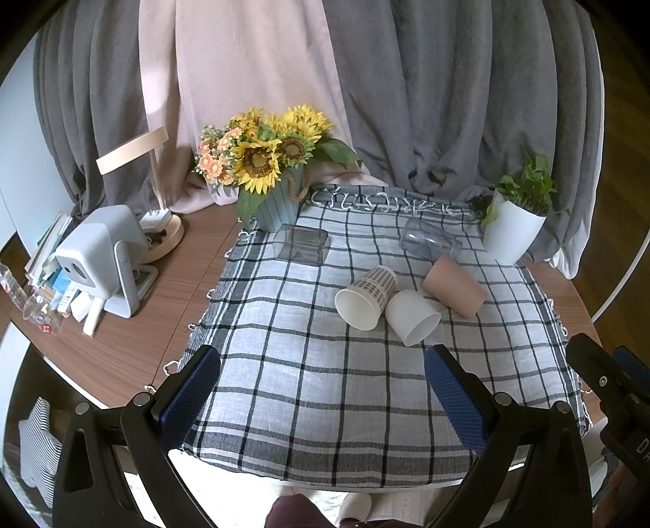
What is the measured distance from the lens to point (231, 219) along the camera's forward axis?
615 mm

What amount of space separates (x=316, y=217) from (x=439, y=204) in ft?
1.084

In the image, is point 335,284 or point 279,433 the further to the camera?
point 335,284

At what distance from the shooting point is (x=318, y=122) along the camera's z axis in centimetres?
42.2

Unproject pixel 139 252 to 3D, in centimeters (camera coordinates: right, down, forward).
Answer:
(-35.6, -4.6, 39.0)

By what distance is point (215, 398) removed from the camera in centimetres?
29.2

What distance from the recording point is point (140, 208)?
0.647 metres

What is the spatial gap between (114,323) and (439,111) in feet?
2.767

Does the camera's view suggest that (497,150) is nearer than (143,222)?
Yes

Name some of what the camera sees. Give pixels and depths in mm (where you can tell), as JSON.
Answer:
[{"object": "pink cup", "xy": [454, 285], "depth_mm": 363}, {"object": "plaid paper cup", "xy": [365, 297], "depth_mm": 333}, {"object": "clear round tumbler", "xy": [430, 239]}, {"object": "clear square glass", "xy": [302, 244]}, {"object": "white plant pot", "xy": [512, 231], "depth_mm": 413}, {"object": "projector", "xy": [103, 260]}]

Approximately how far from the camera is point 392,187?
0.607 metres

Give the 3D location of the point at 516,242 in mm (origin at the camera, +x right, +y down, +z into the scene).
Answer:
(430, -73, 425)

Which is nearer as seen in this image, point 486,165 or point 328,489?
point 328,489

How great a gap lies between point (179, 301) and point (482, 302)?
21.08 inches

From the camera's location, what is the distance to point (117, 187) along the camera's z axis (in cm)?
57.3

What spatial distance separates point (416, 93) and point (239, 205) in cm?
44.4

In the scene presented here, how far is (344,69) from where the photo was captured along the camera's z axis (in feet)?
1.399

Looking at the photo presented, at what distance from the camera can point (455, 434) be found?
9.62 inches
